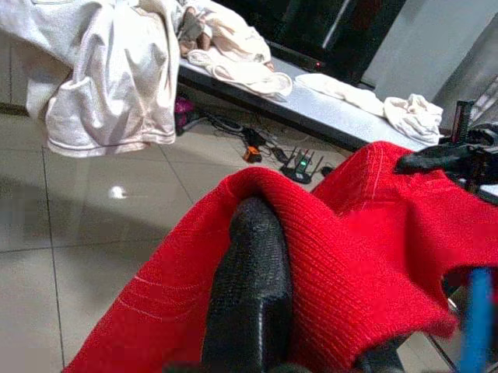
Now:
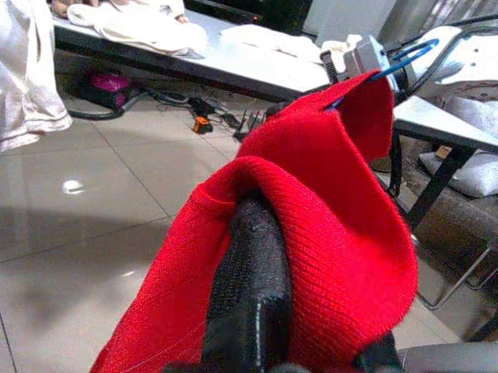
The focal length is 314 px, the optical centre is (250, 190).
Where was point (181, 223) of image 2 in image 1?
on the gripper
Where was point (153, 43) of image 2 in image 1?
[249, 84]
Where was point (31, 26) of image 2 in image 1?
[165, 63]
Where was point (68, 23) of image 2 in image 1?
[186, 62]
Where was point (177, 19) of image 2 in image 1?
[265, 65]
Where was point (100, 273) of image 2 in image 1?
hidden
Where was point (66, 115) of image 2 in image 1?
[173, 133]
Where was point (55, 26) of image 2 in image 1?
[179, 64]
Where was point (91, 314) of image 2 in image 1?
hidden
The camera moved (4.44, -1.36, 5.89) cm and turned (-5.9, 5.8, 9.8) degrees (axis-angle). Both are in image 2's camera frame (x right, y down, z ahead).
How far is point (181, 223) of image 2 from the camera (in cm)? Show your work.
In image 1: it moves with the camera, so can't triangulate
Depth by eye ≈ 9.9 cm
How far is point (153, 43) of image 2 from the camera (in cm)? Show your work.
In image 1: (249, 84)
Lens distortion: small
With the camera's turn undone = (249, 84) rotated by (5.9, -5.8, -9.8) degrees = (195, 50)
Parallax in x = 195 − 153 = 42 px
Pixels from centre = 195 − 250 = -55 px
Depth = (focal length × move right − pixels from centre × move ahead) / parallax = (314 × 4.44 − (-55) × 5.89) / 42 = (1394.16 − (-323.95)) / 42 = 1718.11 / 42 = 40.9 cm
